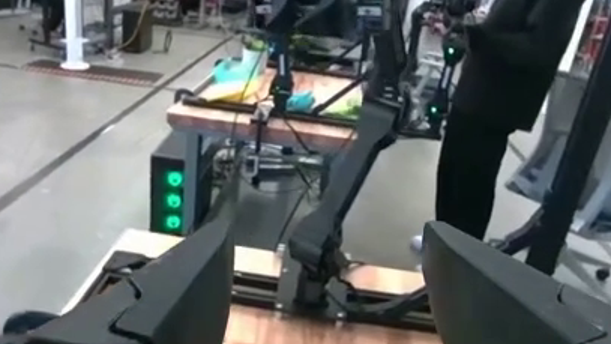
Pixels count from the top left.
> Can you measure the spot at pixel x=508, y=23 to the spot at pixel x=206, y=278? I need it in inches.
77.4
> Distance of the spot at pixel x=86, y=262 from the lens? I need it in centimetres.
229.6
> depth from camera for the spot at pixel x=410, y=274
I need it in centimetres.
101.0
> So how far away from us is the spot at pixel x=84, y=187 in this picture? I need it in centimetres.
294.7
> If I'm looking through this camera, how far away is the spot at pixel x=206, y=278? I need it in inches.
3.3
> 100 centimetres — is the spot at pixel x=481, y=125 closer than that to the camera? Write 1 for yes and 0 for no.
0
